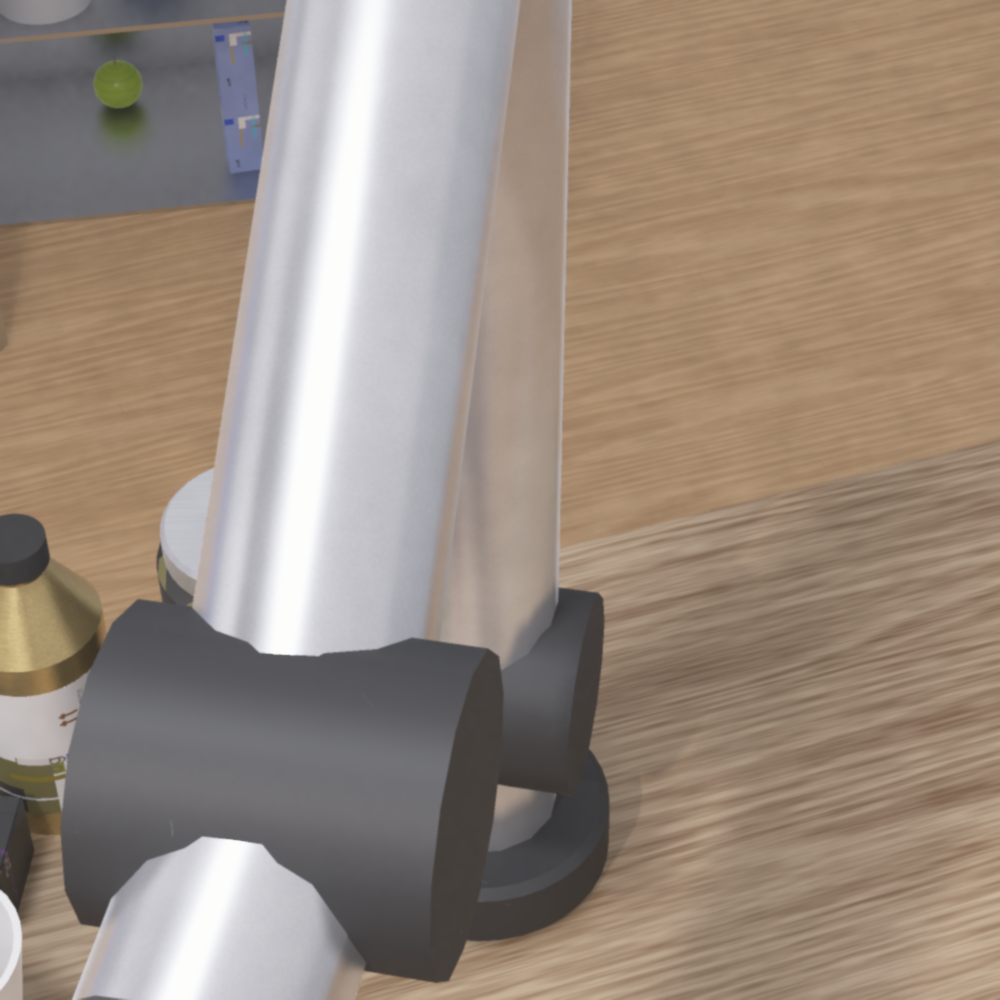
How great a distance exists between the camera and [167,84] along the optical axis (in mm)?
3197

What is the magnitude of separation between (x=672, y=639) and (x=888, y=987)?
0.219 m

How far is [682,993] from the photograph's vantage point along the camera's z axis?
1.030 m

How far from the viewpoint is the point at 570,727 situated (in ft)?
3.189

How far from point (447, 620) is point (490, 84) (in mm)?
337

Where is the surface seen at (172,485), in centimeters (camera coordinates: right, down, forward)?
(-35.2, -1.6, 263.7)

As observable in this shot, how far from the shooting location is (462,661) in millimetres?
602

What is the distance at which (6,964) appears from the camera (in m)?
0.983

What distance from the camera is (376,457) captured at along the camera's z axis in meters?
0.618

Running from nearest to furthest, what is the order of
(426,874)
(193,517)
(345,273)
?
1. (426,874)
2. (345,273)
3. (193,517)

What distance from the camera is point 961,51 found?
323.1 centimetres

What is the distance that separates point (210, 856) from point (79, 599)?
473mm

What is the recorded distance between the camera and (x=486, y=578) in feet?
3.095

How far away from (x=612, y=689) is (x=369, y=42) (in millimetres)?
558

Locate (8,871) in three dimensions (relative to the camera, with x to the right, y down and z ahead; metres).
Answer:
(-0.210, 0.159, 1.048)

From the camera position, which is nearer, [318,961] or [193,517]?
[318,961]

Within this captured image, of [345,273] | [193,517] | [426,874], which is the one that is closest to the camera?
[426,874]

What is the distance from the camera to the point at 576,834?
1.049 m

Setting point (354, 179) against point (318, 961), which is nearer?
point (318, 961)

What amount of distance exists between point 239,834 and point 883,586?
67.1 centimetres

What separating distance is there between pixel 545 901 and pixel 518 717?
0.355 ft

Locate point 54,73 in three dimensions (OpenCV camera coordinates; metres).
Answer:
(-0.584, -0.559, 3.212)

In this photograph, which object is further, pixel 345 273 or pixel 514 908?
pixel 514 908
